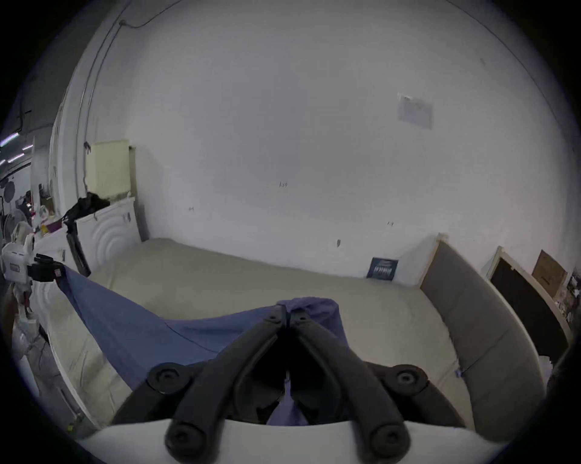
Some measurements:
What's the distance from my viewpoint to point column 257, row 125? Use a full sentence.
The estimated depth of point column 257, row 125 from the camera is 772 mm.
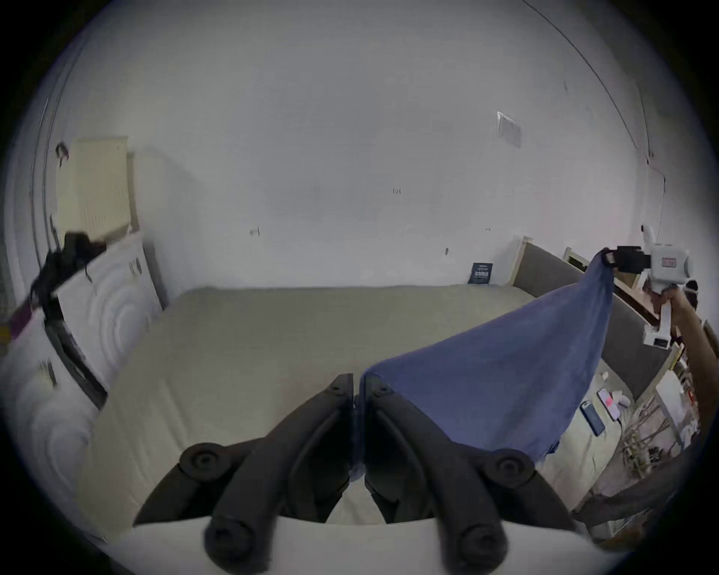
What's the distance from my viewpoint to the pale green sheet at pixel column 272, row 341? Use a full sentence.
The estimated depth of the pale green sheet at pixel column 272, row 341 from the camera is 650 mm.
